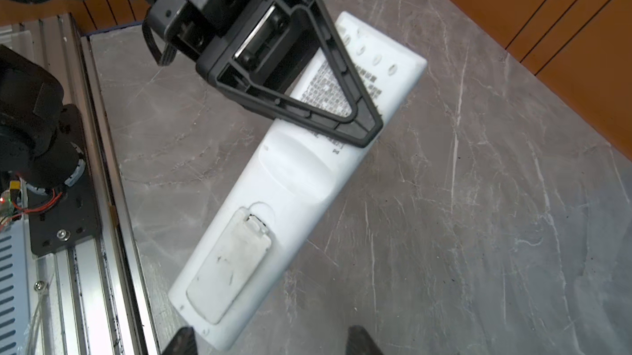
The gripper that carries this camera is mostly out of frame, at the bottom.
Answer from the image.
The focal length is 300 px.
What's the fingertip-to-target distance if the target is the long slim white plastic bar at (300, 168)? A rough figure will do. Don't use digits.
Seventy-nine millimetres.
